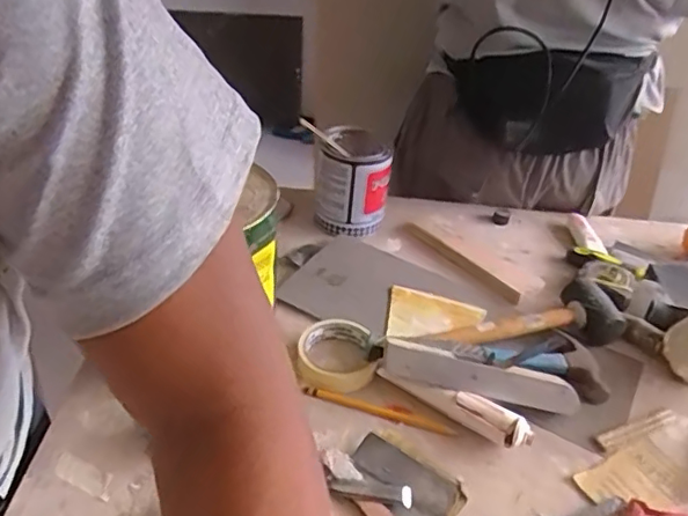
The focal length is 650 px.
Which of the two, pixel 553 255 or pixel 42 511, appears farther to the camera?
pixel 553 255

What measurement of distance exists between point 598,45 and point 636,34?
2.22 inches

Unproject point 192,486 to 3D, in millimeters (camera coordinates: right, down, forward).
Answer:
(-64, 97, 273)

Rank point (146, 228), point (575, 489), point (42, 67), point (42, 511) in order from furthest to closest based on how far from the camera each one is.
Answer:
point (575, 489)
point (42, 511)
point (146, 228)
point (42, 67)

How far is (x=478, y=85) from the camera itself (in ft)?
3.153

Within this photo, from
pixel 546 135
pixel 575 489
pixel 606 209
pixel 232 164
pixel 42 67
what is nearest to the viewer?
pixel 42 67

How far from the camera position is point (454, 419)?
666mm

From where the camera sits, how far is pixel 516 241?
0.973 meters

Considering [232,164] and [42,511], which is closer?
[232,164]

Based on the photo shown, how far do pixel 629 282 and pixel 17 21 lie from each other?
0.824 m

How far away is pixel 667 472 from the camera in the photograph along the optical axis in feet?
2.158

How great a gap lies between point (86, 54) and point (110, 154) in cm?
3.3

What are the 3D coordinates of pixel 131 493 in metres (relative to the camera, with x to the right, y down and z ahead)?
(-0.194, 0.215, 0.589)

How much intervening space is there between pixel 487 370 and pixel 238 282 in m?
0.466

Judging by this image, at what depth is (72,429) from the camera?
2.100 ft

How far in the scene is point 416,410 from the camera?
2.227 ft

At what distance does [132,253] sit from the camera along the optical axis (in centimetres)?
23.3

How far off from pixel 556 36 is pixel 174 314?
2.713 feet

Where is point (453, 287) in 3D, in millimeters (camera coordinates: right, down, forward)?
(145, 39, 854)

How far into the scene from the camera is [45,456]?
2.012 feet

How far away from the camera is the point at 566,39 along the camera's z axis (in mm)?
904

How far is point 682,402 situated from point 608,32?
502 millimetres

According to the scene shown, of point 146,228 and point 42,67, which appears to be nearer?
point 42,67
